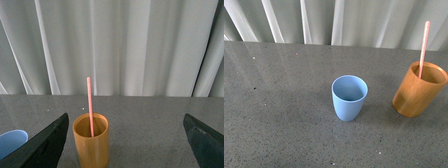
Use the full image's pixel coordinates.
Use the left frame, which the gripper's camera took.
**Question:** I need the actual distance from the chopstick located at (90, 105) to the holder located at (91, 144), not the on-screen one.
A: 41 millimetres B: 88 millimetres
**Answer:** B

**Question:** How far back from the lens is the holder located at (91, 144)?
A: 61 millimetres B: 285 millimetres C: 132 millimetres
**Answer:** B

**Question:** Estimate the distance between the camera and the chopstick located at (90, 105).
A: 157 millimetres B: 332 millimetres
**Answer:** B

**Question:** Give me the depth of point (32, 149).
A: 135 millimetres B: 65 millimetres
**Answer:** B

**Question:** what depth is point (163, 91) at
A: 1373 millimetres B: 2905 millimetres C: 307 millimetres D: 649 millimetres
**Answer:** D

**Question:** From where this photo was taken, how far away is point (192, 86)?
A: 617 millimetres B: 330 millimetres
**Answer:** A

